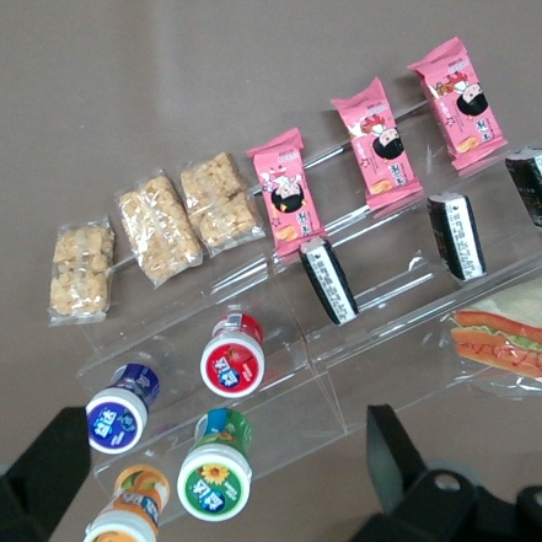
**Left or right: where is the green gum at [218, 477] relative to the jaws?**
left

**If the gripper moves 3 in in the direction it points, is it still short of the green gum at [218, 477], or not?**
yes

**Based on the wrist camera, what up or down move of the end effector aligns it with the green gum at [218, 477]?**
down by 5.6 in

